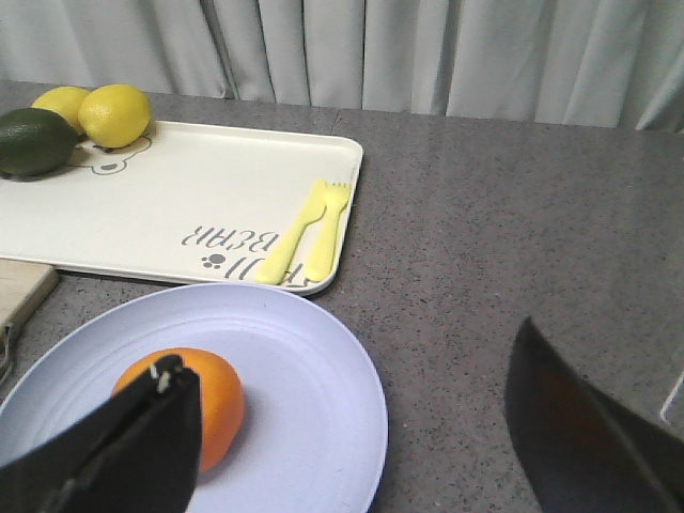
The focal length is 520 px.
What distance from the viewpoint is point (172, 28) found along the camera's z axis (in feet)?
2.25

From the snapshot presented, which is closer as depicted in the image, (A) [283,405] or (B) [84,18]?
(A) [283,405]

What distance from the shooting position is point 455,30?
2.106 feet

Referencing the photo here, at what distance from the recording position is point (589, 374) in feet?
1.22

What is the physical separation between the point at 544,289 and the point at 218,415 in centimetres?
28.7

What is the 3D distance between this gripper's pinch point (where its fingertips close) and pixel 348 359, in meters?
0.24

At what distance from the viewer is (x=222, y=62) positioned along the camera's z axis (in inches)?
27.55

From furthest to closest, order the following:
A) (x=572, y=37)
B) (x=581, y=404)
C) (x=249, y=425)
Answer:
(x=572, y=37), (x=249, y=425), (x=581, y=404)

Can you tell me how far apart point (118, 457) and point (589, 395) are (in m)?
0.08

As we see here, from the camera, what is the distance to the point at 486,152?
24.51 inches

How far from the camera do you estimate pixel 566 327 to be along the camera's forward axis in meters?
0.41

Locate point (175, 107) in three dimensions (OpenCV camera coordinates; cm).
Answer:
(-21.6, -18.2, 70.4)

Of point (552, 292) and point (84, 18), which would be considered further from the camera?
point (84, 18)

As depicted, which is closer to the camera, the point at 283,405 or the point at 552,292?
the point at 283,405

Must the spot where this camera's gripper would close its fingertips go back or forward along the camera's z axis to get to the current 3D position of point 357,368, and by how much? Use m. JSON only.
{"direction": "forward", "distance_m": 0.225}

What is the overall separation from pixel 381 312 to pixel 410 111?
15.03 inches

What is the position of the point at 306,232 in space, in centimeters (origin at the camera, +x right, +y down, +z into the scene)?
(-3.0, -1.1, 48.6)

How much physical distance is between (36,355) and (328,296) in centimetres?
21.5

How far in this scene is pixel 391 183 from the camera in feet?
1.85

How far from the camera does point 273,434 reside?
32.8 centimetres

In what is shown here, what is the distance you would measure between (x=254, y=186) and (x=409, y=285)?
0.21m

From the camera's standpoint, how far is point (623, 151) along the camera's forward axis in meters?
0.63

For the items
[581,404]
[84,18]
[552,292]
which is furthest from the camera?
[84,18]

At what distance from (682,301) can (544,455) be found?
413mm

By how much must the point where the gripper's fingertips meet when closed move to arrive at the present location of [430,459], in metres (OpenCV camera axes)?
(0.053, 0.098, 0.204)

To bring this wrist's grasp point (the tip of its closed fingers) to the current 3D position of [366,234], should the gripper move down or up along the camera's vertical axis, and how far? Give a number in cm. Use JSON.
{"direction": "up", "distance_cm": 4.1}

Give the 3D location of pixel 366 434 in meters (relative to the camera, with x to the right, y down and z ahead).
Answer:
(0.016, 0.111, 0.310)
